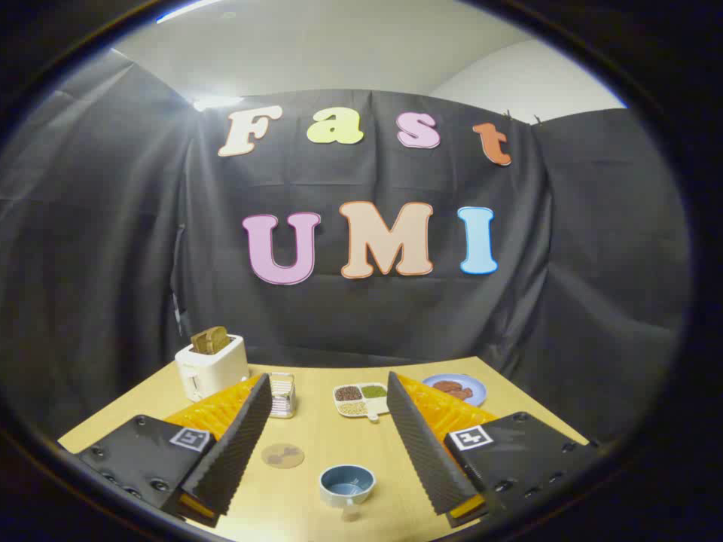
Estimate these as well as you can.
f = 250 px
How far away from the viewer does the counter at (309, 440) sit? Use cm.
About 39.4 centimetres.
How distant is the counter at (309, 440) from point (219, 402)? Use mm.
About 458 millimetres.
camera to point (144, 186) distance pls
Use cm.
About 61.2 centimetres.
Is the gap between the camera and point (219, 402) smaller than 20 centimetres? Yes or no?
Yes.
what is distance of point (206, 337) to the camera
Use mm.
About 516 millimetres.
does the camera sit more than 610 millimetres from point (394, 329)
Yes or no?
Yes.
